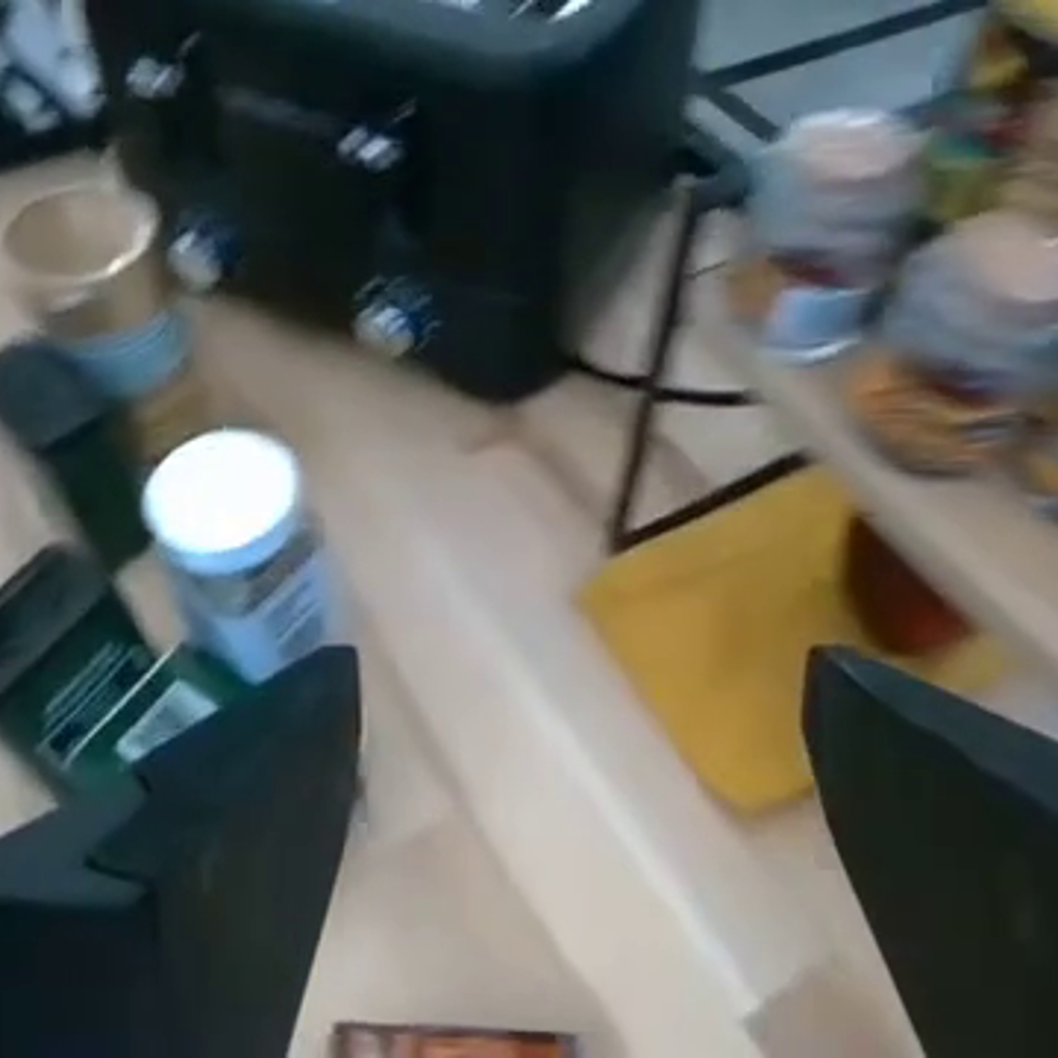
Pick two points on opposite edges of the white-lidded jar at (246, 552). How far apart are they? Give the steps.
Real span ≈ 4.9 cm
Opposite edges: (171, 581), (314, 526)
Span in pixels = √((314 - 171)² + (581 - 526)²) = 153 px
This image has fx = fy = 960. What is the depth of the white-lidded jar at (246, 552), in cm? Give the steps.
Distance from the camera = focal length × real span / span in pixels = 960 × 4.9 / 153 = 30.7 cm
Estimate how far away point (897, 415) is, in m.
0.238
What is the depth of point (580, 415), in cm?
45.8
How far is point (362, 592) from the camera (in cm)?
39.7
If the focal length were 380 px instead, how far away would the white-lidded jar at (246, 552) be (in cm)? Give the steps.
Distance from the camera = focal length × real span / span in pixels = 380 × 4.9 / 153 = 12.2 cm
